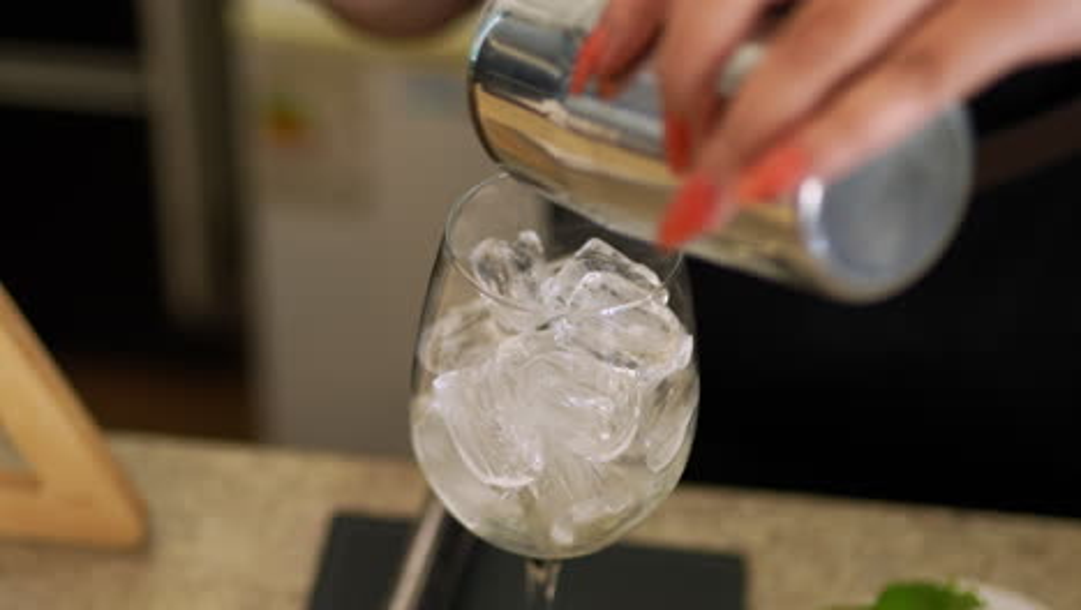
Operator: If you stretched a string from the ice cube at pixel column 629, row 336 straight to the surface at column 830, row 26, how long would it be in metres? Answer in JSON.
Robot: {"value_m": 0.142}
Operator: Estimate the real-world distance between the surface at column 855, row 31 and the surface at column 816, row 518. I need it in metres. Answer in JSON.
Robot: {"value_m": 0.335}
Operator: The ice cube at pixel column 629, row 336 and the surface at column 768, row 209: which of them is farther from the lens? Answer in JSON.
Robot: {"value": "ice cube at pixel column 629, row 336"}
Operator: When you look at this picture and think about how far things are from the camera, which would you say is nearer, the surface at column 830, row 26 or the surface at column 816, row 518? Answer in JSON.
Robot: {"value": "surface at column 830, row 26"}
Operator: In this picture, how far from the camera is the surface at column 855, row 31 in metres? Answer in JSON.
Robot: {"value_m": 0.531}
